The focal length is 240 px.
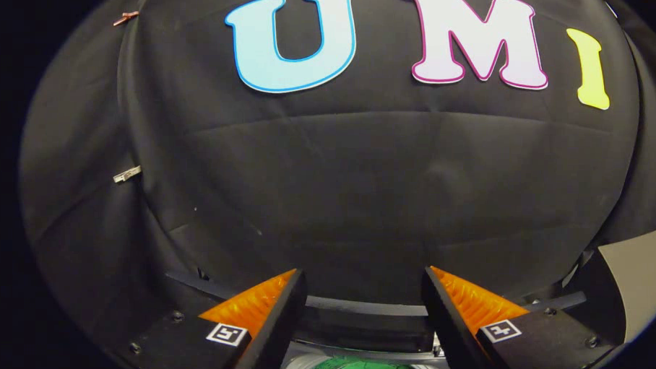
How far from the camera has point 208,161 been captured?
23.12 inches

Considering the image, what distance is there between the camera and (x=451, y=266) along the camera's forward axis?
598mm

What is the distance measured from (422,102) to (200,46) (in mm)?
580

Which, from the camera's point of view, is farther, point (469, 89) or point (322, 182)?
point (322, 182)

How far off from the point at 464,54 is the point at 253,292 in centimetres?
56.0

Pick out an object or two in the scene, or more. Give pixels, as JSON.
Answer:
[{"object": "pale panel", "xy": [652, 270]}]

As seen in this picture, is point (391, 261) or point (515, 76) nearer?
point (515, 76)

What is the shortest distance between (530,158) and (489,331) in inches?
23.17

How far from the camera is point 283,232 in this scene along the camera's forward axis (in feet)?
2.121

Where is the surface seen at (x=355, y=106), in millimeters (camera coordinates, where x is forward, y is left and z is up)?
(466, -54, 186)

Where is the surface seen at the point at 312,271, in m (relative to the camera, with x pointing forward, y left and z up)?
(0.699, 0.056, -0.310)

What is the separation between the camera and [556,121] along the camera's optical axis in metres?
0.362

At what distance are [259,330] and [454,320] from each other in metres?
0.089

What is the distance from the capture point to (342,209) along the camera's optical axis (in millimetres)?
578

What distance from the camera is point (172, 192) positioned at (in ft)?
2.223

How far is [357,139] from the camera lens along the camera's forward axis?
0.498m

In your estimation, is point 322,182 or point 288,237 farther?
point 288,237

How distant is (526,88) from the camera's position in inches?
14.03
